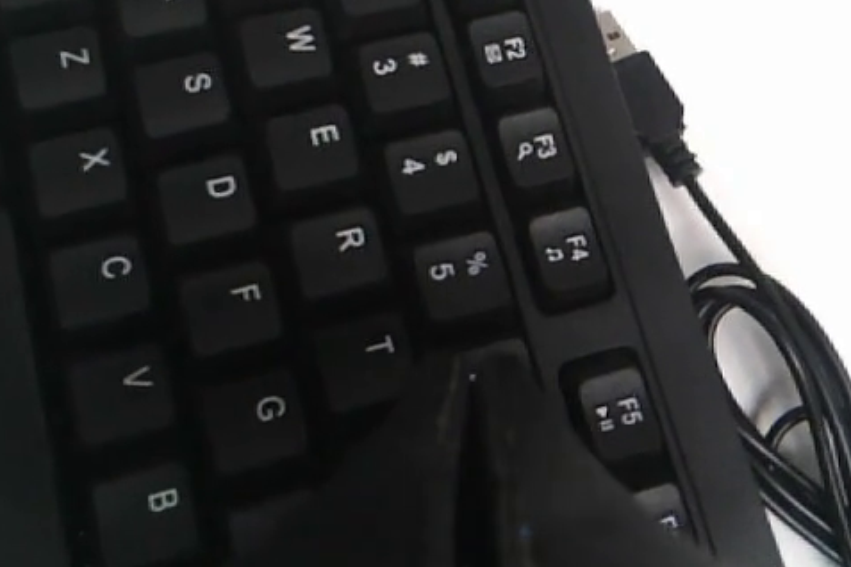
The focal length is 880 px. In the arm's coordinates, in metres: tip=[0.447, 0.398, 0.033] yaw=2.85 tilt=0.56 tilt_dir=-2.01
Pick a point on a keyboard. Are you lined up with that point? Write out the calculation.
Keyboard: at (261, 129)
Spot straight below the gripper: (454, 453)
Error right in the picture ≈ -0.035 m
Error up in the picture ≈ 0.053 m
Picture right, in the arm's axes = (cos(yaw), sin(yaw)) = (cos(2.85), sin(2.85)) = (-0.958, 0.287)
Picture up, in the arm's axes = (-sin(yaw), cos(yaw)) = (-0.287, -0.958)
Move = error right × picture right + error up × picture up = -0.035 × (-0.958, 0.287) + 0.053 × (-0.287, -0.958) = (0.018, -0.061) m
New position = tip + move = (0.447, 0.398) + (0.018, -0.061) = (0.465, 0.337) m
Distance to move = √(0.018² + (-0.061)²) = 0.064 m
Lined up (within 0.02 m)? 0.064 ≥ 0.02, so no
